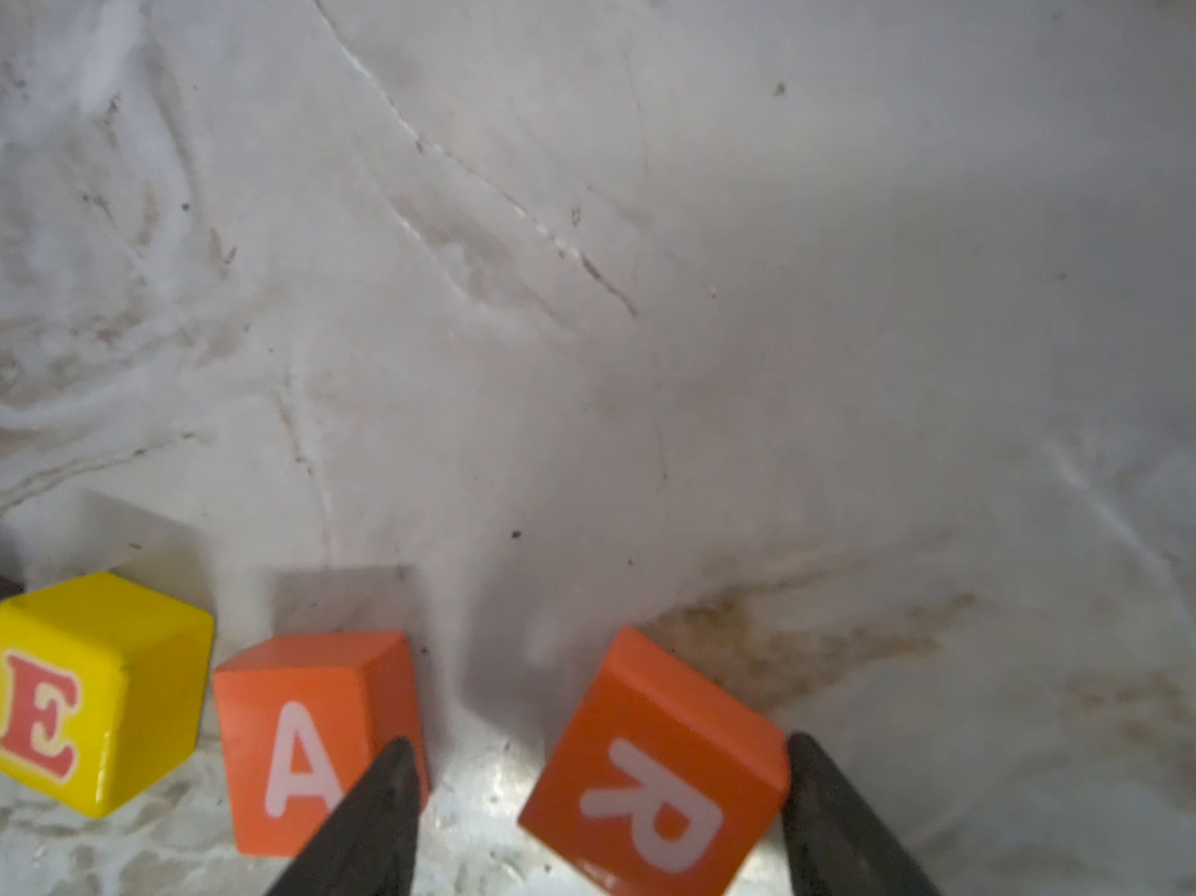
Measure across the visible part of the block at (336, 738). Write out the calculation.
Physical size ≈ 3.2 cm
Edges: (223, 755), (421, 727)
Size in pixels = sqrt((421 - 223)^2 + (755 - 727)^2) = 200 px
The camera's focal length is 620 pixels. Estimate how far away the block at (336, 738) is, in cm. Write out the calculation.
Distance from the camera = focal length * physical size / size in pixels = 620 * 3.2 / 200 = 9.9 cm
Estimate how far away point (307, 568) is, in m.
0.115
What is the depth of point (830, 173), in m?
0.092
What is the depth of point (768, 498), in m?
0.096
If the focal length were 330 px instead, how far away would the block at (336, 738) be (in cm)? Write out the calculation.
Distance from the camera = focal length * physical size / size in pixels = 330 * 3.2 / 200 = 5.3 cm
